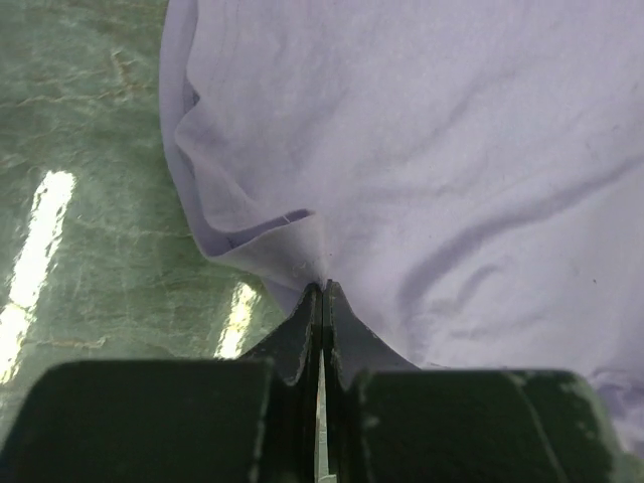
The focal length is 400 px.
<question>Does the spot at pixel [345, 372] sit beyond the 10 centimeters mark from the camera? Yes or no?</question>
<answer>No.</answer>
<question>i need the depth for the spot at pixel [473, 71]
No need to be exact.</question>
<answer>Roughly 26 centimeters.</answer>
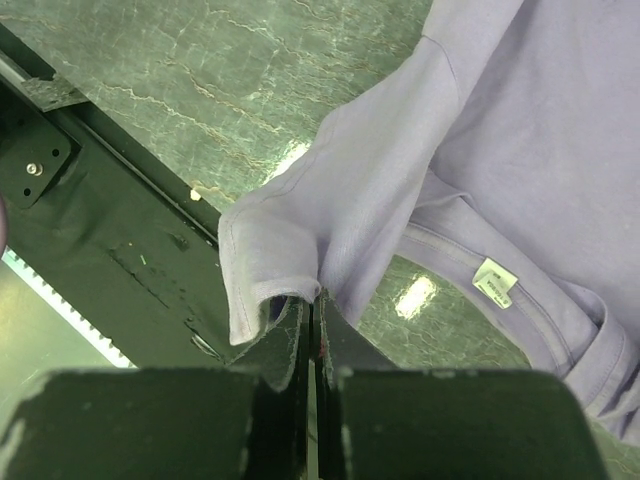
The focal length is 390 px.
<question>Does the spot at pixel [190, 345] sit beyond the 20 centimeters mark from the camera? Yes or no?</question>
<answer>Yes.</answer>
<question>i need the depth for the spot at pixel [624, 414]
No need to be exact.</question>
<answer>Roughly 27 centimeters.</answer>
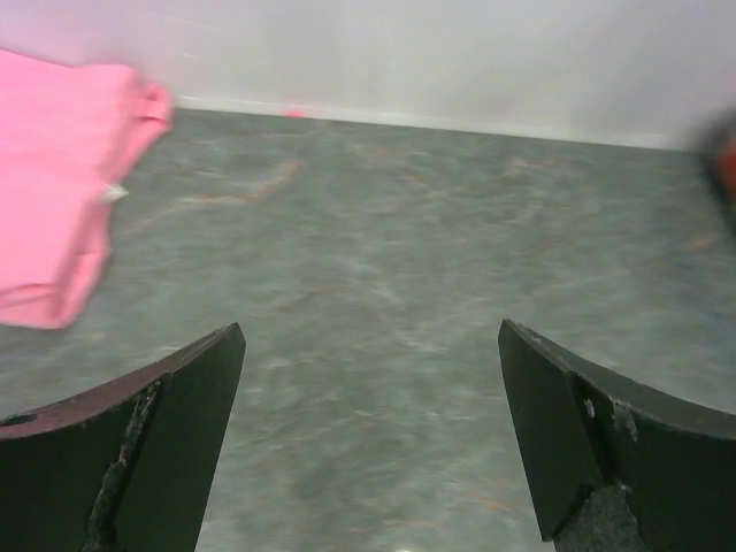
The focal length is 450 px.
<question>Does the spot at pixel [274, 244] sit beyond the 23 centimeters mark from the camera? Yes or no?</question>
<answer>Yes.</answer>
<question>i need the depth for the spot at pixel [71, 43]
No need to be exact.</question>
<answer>Roughly 41 centimeters.</answer>
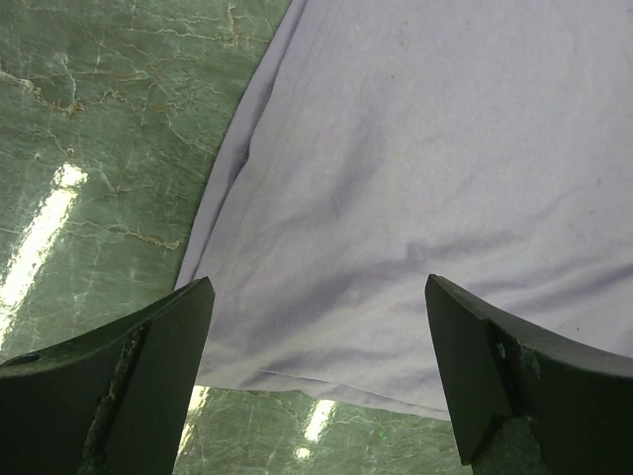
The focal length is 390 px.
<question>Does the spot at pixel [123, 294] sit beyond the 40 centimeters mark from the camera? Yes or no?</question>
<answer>No.</answer>
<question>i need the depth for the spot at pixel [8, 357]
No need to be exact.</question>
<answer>Roughly 18 centimeters.</answer>
